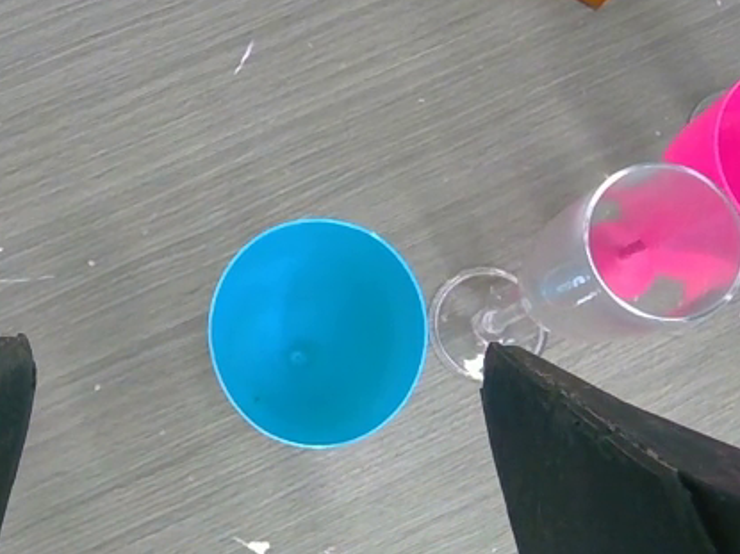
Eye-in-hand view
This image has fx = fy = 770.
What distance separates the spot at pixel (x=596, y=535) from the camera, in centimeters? 10.4 centimeters.
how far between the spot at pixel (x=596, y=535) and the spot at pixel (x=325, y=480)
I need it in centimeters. 34.6 centimeters.
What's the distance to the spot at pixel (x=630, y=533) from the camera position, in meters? 0.094 meters.
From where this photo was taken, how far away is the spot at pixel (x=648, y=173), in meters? 0.267 meters.
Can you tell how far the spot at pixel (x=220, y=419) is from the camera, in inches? 17.1 inches.
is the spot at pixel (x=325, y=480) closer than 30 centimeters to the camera No.
